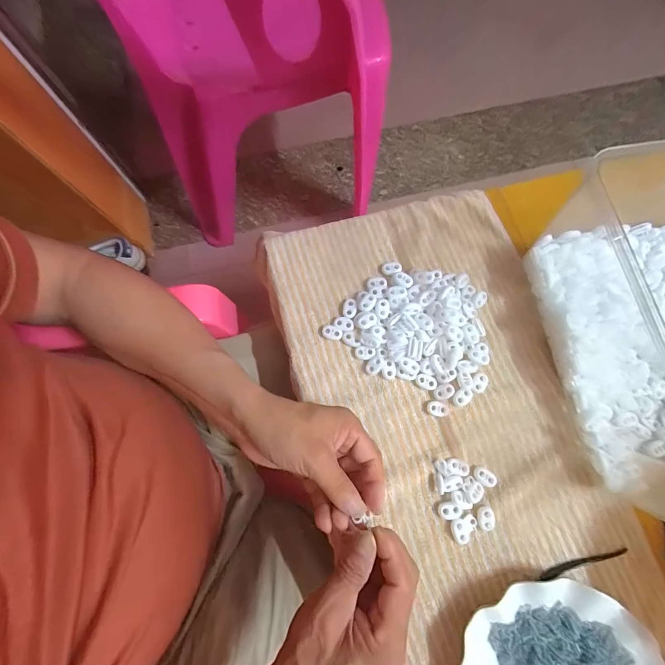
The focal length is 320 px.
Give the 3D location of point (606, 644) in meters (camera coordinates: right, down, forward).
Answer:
(0.240, 0.274, 0.284)

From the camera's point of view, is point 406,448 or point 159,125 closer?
point 406,448

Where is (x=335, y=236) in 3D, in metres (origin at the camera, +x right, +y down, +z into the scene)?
(0.004, -0.115, 0.386)

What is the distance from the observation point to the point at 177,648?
1.082ft

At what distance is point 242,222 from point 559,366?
0.884 meters

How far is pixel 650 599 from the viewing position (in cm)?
30.3

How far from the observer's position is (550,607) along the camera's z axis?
0.290m

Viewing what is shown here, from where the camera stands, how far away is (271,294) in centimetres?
37.4

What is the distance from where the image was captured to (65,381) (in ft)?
0.768

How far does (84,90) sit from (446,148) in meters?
0.950

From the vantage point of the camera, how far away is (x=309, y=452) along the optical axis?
25.4 cm

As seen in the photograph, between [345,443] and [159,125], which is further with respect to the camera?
[159,125]

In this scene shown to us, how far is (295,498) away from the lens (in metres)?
0.478

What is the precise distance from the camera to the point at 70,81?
0.686 metres

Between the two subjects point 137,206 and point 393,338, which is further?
point 137,206

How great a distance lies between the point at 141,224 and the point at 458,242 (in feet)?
2.747

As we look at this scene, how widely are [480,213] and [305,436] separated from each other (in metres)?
0.329

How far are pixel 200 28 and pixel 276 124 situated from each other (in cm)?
41.5

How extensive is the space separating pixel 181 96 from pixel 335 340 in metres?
0.590

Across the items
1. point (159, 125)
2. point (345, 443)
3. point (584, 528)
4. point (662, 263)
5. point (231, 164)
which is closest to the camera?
point (345, 443)

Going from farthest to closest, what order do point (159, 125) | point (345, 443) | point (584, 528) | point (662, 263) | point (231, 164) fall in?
1. point (231, 164)
2. point (159, 125)
3. point (662, 263)
4. point (584, 528)
5. point (345, 443)

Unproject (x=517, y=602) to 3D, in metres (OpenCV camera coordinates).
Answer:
(0.164, 0.239, 0.288)

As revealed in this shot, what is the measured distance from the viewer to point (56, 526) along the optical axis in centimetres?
21.0
